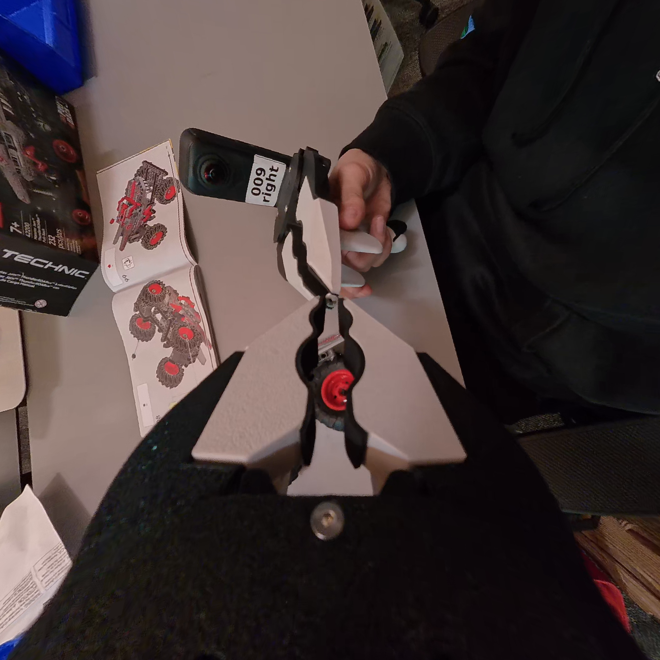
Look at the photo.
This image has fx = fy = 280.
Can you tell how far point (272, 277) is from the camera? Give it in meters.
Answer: 0.342 meters
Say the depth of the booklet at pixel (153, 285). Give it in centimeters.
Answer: 36.1 centimeters
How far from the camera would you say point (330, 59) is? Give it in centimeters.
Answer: 35.2 centimeters
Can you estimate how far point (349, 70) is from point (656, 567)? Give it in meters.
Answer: 0.994 meters
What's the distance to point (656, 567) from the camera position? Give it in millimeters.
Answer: 526 millimeters
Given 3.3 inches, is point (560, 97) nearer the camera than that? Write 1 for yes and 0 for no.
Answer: 0
